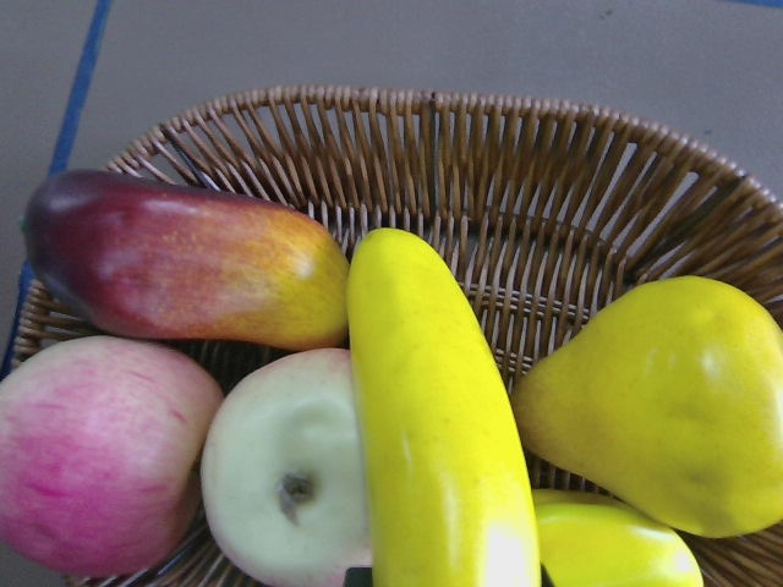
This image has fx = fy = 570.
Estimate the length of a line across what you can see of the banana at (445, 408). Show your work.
Actual size ≈ 3.6 cm
Edges: (359, 418), (510, 402)
Apparent size = sqrt((510 - 359)^2 + (418 - 402)^2) = 152 px
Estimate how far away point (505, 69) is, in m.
0.298
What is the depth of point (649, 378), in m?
0.154
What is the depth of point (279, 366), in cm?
16.7
